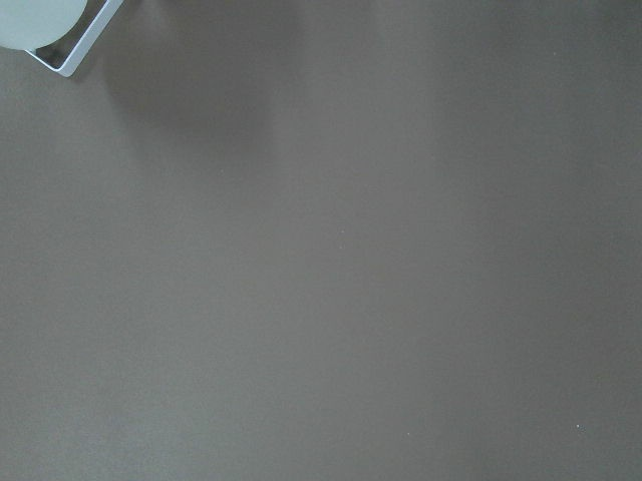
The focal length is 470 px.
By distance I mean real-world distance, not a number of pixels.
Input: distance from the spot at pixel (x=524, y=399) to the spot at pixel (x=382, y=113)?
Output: ~24.2 cm.
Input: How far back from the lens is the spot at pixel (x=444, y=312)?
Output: ~35.0 cm.
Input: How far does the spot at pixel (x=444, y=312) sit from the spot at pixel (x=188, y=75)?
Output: ~25.4 cm.
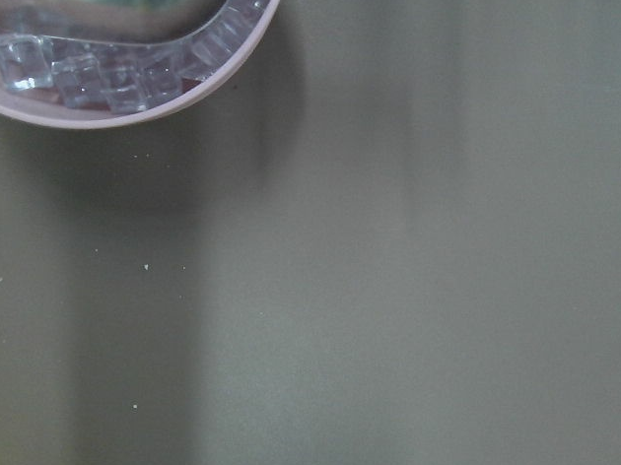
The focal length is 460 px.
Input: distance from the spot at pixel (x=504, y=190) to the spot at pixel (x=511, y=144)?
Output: ~3.1 cm.
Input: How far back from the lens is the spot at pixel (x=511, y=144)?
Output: ~30.7 cm.
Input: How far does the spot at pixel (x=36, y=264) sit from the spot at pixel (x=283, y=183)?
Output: ~17.5 cm.
